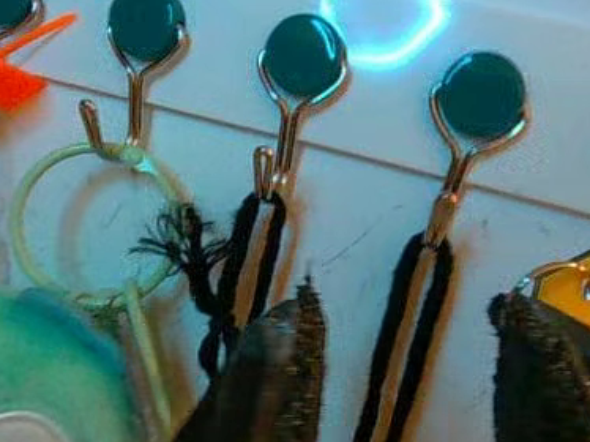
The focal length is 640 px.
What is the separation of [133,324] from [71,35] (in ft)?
0.24

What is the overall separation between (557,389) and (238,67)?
105mm

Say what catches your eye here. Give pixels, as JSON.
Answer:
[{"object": "pale green ring", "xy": [81, 210]}]

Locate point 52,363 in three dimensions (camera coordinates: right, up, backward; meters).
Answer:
(-0.053, -0.032, -0.144)

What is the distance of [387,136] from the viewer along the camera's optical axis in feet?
0.47

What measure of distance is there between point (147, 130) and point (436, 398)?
9.5 centimetres

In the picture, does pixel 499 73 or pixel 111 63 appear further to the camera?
pixel 111 63

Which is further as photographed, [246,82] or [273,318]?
[246,82]

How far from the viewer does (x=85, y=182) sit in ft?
0.55

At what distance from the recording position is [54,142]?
17.1 cm

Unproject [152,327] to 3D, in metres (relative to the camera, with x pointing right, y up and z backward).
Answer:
(-0.035, -0.027, -0.161)

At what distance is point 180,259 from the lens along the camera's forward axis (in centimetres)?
15.2

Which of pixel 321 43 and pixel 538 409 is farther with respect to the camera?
pixel 321 43

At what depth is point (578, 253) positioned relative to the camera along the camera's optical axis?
5.17 inches

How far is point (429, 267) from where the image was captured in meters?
0.14

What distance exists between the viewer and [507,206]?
0.446ft

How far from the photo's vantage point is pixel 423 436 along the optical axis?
0.469 feet

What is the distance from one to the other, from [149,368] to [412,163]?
0.252 feet
